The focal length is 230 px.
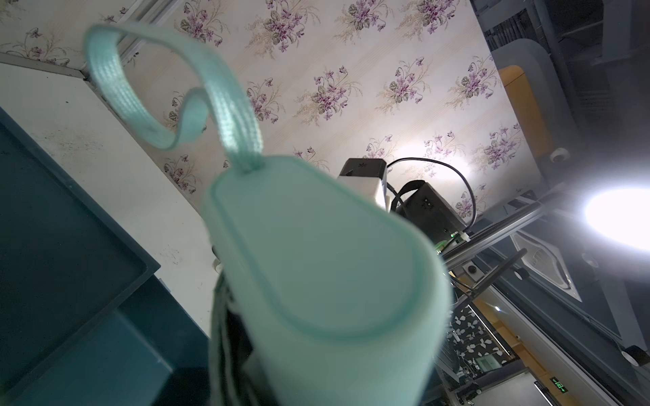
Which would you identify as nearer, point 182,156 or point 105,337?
point 105,337

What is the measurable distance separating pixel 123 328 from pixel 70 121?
0.505 meters

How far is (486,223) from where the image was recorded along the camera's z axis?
2.608ft

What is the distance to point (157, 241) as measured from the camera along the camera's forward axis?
507mm

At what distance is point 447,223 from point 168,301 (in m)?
0.295

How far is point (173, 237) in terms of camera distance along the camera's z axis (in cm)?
55.0

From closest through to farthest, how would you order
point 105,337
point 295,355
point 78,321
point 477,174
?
point 295,355 → point 78,321 → point 105,337 → point 477,174

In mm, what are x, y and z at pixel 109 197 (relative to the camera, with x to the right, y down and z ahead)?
(-436, -6, 470)

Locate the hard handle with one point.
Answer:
(316, 263)

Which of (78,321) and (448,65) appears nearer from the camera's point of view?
(78,321)

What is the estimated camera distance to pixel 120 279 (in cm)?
19.3

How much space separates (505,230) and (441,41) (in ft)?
1.874

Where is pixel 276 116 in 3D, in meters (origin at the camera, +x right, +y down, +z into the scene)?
(-0.135, -0.240, 0.699)

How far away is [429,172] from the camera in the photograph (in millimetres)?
767

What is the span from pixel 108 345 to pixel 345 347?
28.4 cm

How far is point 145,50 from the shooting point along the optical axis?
2.073ft

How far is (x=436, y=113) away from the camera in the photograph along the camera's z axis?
2.350 ft

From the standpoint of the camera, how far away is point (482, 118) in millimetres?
725
